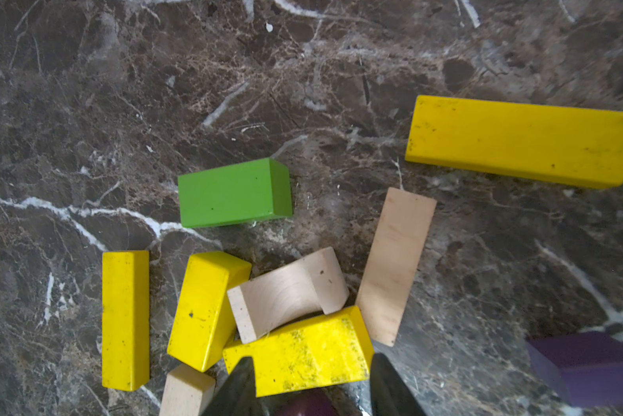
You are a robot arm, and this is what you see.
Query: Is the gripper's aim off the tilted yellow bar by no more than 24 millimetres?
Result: No
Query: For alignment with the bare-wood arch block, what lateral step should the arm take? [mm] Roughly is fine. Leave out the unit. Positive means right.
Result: -15
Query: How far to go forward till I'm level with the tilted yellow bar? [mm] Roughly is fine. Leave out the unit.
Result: 36
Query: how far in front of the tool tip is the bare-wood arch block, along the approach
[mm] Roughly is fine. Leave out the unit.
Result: 59
